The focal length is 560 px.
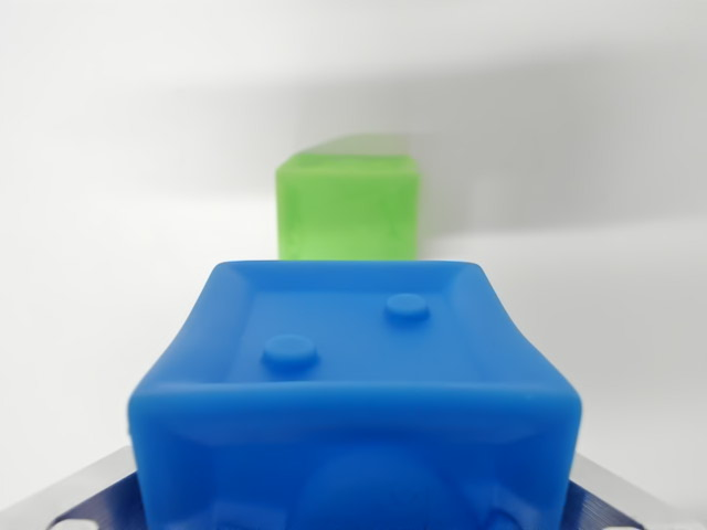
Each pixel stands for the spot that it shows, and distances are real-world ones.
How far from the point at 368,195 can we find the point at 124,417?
190 millimetres

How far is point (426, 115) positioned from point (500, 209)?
0.056 meters

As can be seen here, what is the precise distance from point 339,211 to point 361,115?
0.061m

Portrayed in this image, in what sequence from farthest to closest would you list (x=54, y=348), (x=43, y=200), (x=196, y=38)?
(x=54, y=348)
(x=43, y=200)
(x=196, y=38)

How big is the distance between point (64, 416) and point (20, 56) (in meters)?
0.181

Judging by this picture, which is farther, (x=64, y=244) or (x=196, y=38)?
(x=64, y=244)

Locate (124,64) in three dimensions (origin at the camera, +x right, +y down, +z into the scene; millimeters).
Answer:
(-104, -89, 247)

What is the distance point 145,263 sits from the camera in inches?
10.79

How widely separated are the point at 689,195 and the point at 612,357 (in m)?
0.085

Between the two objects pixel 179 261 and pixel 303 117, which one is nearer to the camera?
pixel 303 117

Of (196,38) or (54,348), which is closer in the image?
(196,38)

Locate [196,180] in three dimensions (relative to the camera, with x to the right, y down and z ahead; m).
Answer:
(-0.077, -0.040, 0.262)

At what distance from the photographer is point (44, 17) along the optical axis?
24.2 centimetres

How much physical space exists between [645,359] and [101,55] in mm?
294

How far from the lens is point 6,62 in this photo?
24.8cm

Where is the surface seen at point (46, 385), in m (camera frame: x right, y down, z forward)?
(-0.165, 0.063, 0.295)

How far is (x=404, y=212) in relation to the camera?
0.697 feet

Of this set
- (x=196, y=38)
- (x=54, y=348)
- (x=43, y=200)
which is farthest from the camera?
(x=54, y=348)

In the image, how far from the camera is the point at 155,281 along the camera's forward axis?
10.90 inches

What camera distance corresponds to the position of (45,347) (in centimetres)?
28.9

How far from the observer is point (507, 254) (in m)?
0.268

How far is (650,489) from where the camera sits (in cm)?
30.6

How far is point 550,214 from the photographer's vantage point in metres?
0.262
